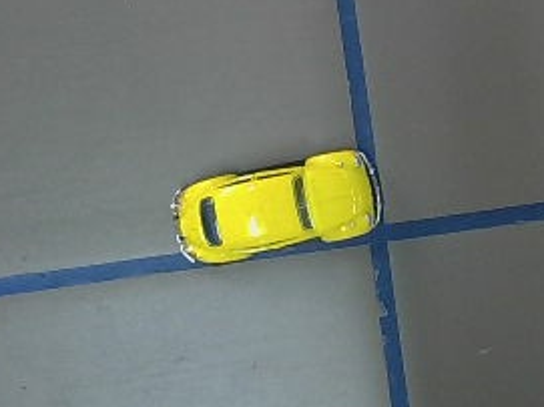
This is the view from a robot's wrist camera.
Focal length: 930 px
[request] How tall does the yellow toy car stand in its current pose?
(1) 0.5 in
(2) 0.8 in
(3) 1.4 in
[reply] (3)
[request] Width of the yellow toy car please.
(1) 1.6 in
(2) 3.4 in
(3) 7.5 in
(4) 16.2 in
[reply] (1)
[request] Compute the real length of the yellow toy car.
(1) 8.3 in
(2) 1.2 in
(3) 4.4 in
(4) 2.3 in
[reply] (3)
